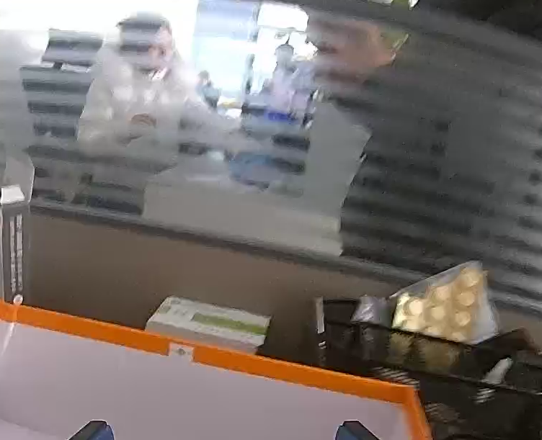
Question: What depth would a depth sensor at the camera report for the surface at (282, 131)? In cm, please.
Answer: The surface at (282, 131) sits about 43.1cm away.

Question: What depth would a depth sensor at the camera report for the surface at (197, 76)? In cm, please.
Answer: The surface at (197, 76) sits about 42.9cm away.

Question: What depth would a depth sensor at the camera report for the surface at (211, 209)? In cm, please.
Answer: The surface at (211, 209) sits about 45.2cm away.

